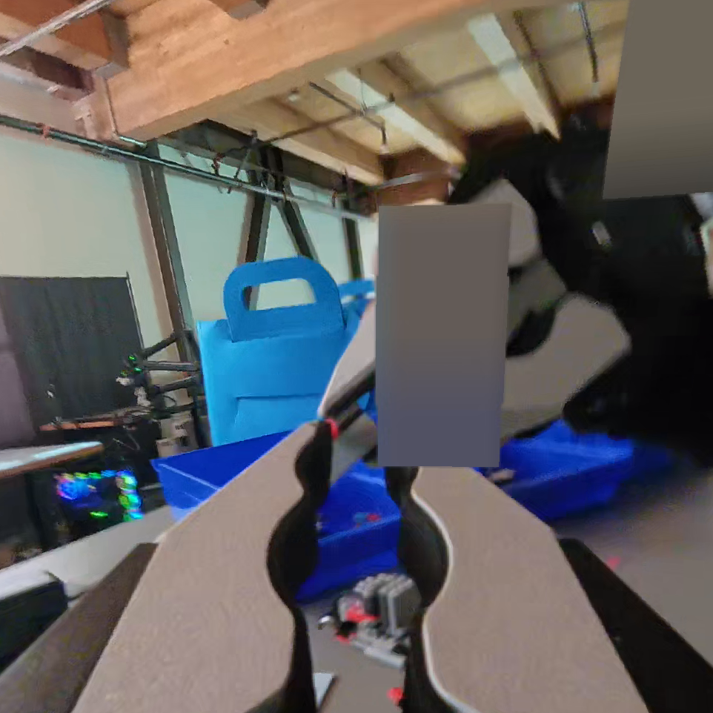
- Compare the spot at (64, 58) with the spot at (611, 248): which one is closer to the camera? Use a full sentence.
- Of the two, the spot at (64, 58) and the spot at (611, 248), the one nearest the camera is the spot at (611, 248).
- What distance separates the spot at (74, 300) from the camera? Use a full sentence.
- The distance from the camera to the spot at (74, 300) is 15.5 feet.
- Do you think the spot at (130, 453) or the spot at (187, 15) is closer to the camera? Use a full sentence.
- Out of the spot at (130, 453) and the spot at (187, 15), closest to the camera is the spot at (130, 453).
